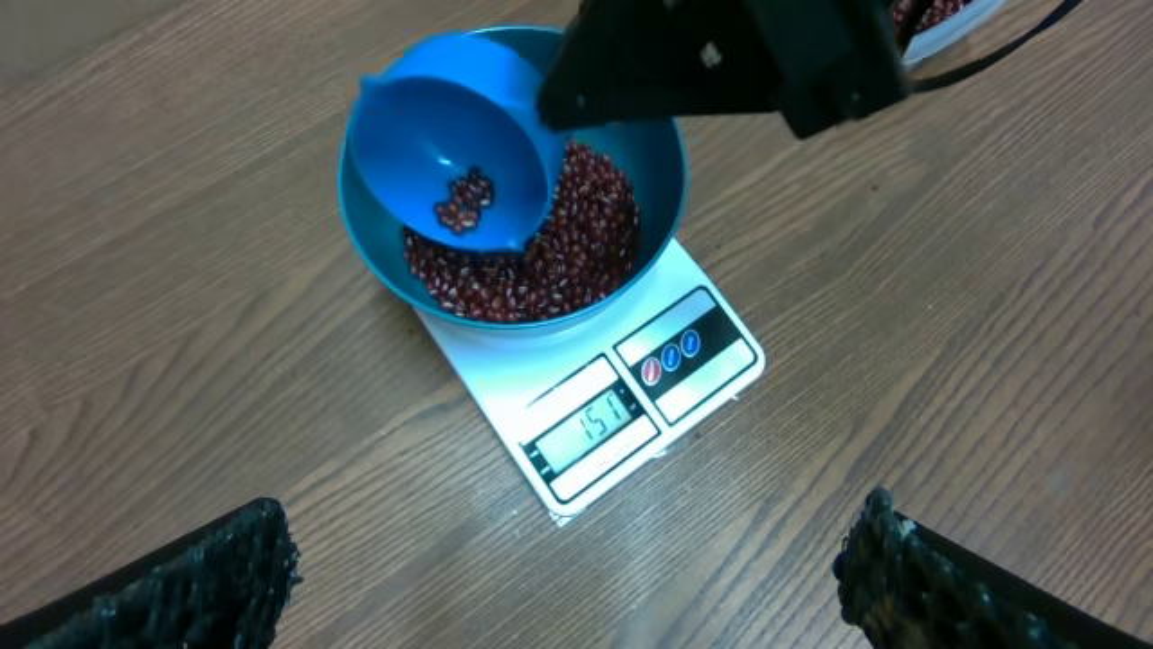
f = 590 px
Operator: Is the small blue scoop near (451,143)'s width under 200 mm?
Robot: yep
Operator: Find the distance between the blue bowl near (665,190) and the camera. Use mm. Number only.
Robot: 301
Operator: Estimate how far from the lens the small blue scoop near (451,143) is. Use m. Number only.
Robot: 0.244
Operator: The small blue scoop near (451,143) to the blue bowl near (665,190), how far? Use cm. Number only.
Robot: 11.4
